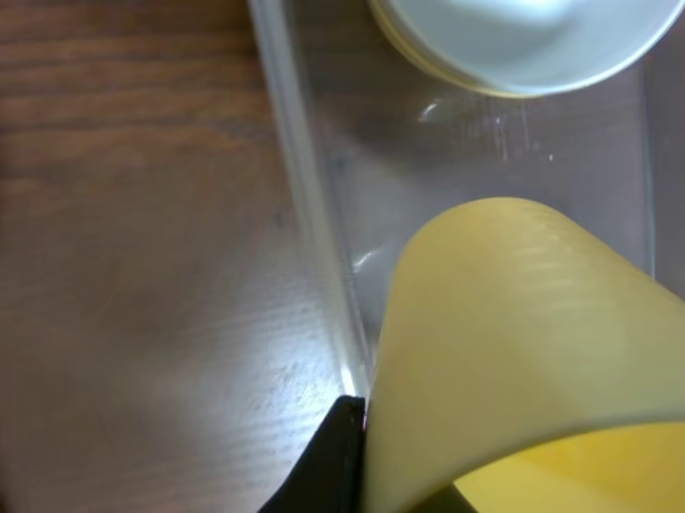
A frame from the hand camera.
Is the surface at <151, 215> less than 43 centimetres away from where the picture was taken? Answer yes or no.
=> yes
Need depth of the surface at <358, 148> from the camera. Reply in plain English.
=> 21.1 centimetres or so.
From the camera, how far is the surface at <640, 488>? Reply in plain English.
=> Roughly 9.2 centimetres.
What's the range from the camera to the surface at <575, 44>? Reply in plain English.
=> I'd say 16.2 centimetres.
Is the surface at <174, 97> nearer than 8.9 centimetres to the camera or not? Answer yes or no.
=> no
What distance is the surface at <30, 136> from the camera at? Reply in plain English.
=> The camera is 19.8 centimetres from the surface at <30, 136>.
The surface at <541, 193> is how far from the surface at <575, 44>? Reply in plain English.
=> Straight line: 7.8 centimetres.
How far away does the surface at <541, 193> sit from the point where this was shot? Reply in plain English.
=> About 22.4 centimetres.
